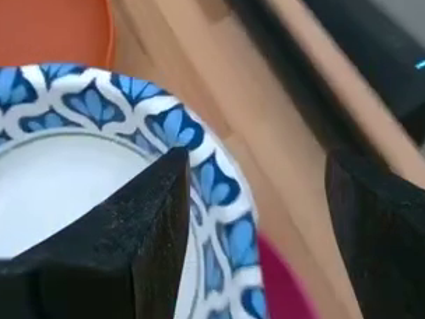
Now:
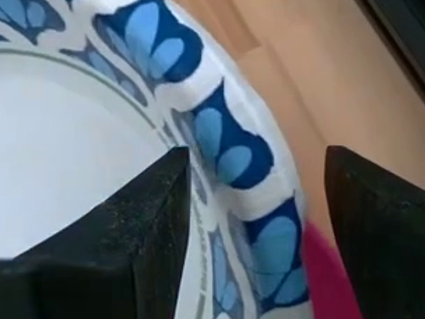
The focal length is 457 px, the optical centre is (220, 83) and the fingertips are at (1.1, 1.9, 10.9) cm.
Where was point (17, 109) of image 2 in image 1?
[80, 170]
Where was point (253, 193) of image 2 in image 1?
[230, 209]
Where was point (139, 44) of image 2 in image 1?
[171, 131]
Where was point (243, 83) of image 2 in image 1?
[226, 152]
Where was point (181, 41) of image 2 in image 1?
[193, 130]
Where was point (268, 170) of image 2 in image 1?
[238, 196]
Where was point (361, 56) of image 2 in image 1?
[299, 142]
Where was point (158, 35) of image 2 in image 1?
[181, 126]
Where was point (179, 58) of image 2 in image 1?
[191, 138]
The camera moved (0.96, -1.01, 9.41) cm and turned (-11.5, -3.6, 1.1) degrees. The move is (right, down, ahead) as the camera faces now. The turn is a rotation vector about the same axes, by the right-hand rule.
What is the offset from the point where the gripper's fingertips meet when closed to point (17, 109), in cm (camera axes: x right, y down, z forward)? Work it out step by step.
Match in image 1: (80, 170)
Lens distortion: small
Without the rotation = (80, 170) rotated by (11.5, 3.6, -1.1) degrees = (114, 79)
Shift in x = 114 - 17 = 97 px
Pixels from centre = 114 - 220 = -106 px
Depth = (focal length * move right - pixels from centre * move ahead) / shift = (457 * 0.96 - (-106) * 9.41) / 97 = (438.72 - (-997.46)) / 97 = 1436.18 / 97 = 14.8 cm
Right of the camera = (x - centre x) * depth / focal length = (17 - 220) * 14.8 / 457 = -6.6 cm
Down from the camera = (y - centre y) * depth / focal length = (109 - 83) * 14.8 / 457 = 0.8 cm
Offset = (right, down, depth) - fingertips = (-6.6, 0.8, 14.8) - (1.1, 1.9, 10.9) = (-7.7, -1.1, 3.9) cm
Between the fingers? no
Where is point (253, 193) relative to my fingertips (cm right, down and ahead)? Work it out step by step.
Match in image 1: (230, 209)
Lens distortion: small
Without the rotation = (230, 209) rotated by (11.5, 3.6, -1.1) degrees = (260, 114)
Shift in y = 114 - 193 = -79 px
Pixels from centre = 114 - 83 = 31 px
Depth = (focal length * move down - pixels from centre * move ahead) / shift = (457 * (-1.01) - 31 * 9.41) / (-79) = (-461.57 - 291.71) / (-79) = -753.28 / (-79) = 9.5 cm
Right of the camera = (x - centre x) * depth / focal length = (253 - 220) * 9.5 / 457 = 0.7 cm
Down from the camera = (y - centre y) * depth / focal length = (193 - 83) * 9.5 / 457 = 2.3 cm
Offset = (right, down, depth) - fingertips = (0.7, 2.3, 9.5) - (1.1, 1.9, 10.9) = (-0.4, 0.4, -1.4) cm
Between the fingers? yes
